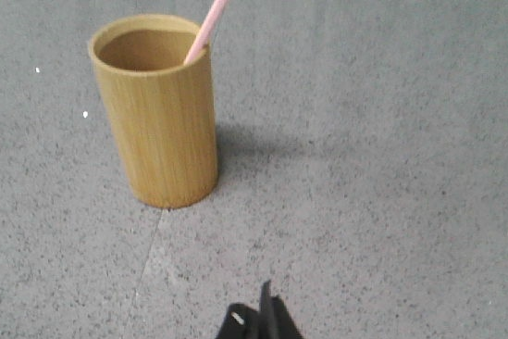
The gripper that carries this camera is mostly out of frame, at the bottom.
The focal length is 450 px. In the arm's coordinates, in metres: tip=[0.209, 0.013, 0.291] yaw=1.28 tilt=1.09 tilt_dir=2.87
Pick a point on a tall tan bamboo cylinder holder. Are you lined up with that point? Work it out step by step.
Tall tan bamboo cylinder holder: at (155, 96)
Going straight down, the gripper lands: below the picture
Offset right in the picture: about -0.067 m
Offset up in the picture: about 0.203 m
Picture right, in the arm's axes = (cos(yaw), sin(yaw)) = (cos(1.28), sin(1.28)) = (0.287, 0.958)
Picture up, in the arm's axes = (-sin(yaw), cos(yaw)) = (-0.958, 0.287)
Move = offset right * picture right + offset up * picture up = -0.067 * (0.287, 0.958) + 0.203 * (-0.958, 0.287) = (-0.214, -0.006) m
Goal = tip + move = (0.209, 0.013) + (-0.214, -0.006) = (-0.005, 0.007) m
Length of the move = sqrt((-0.214)^2 + (-0.006)^2) = 0.214 m
Lined up (within 0.02 m)? 0.214 >= 0.02, so no
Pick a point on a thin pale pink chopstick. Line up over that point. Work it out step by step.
Thin pale pink chopstick: at (213, 20)
Going straight down, the gripper lands: below the picture
Offset right in the picture: about -0.027 m
Offset up in the picture: about 0.232 m
Picture right, in the arm's axes = (cos(yaw), sin(yaw)) = (cos(1.28), sin(1.28)) = (0.287, 0.958)
Picture up, in the arm's axes = (-sin(yaw), cos(yaw)) = (-0.958, 0.287)
Move = offset right * picture right + offset up * picture up = -0.027 * (0.287, 0.958) + 0.232 * (-0.958, 0.287) = (-0.230, 0.041) m
Goal = tip + move = (0.209, 0.013) + (-0.230, 0.041) = (-0.021, 0.054) m
Length of the move = sqrt((-0.230)^2 + 0.041^2) = 0.234 m
Lined up before the move (within 0.02 m)? 0.234 >= 0.02, so no
